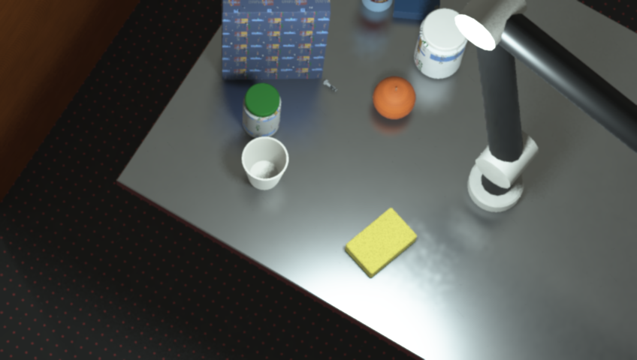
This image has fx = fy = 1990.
> Determine the distance from the sponge near (380, 243) to pixel (630, 235). No need to be exact. Answer in a sentence.
The real-world distance between the sponge near (380, 243) and pixel (630, 235) is approximately 0.5 meters.
> How far does the camera sit from the jar near (261, 110)? No need to be exact. Answer in a sentence.
The camera sees the jar near (261, 110) at a depth of 3.6 meters.
> What is the distance between the camera and the sponge near (380, 243)? No need to be exact. Answer in a sentence.
Along the camera's viewing axis, the sponge near (380, 243) is 3.6 meters out.
